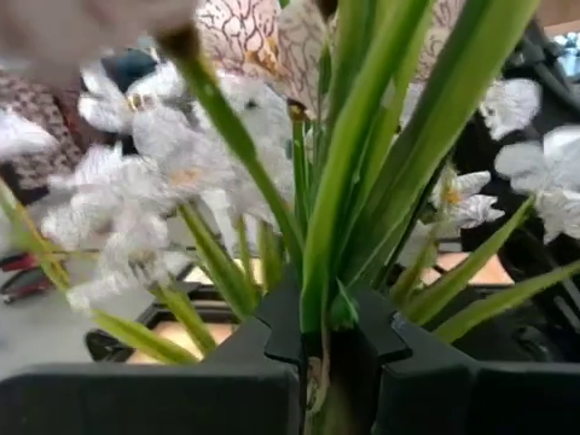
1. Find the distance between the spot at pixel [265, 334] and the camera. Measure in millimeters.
67 mm
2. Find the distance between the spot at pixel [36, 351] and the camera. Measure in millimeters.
2067 mm
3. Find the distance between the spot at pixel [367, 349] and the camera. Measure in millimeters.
66 mm
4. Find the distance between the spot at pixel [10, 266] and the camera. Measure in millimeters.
2740 mm
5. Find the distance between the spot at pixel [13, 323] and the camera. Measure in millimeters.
2395 mm
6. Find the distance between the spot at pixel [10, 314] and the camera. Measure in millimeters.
2504 mm
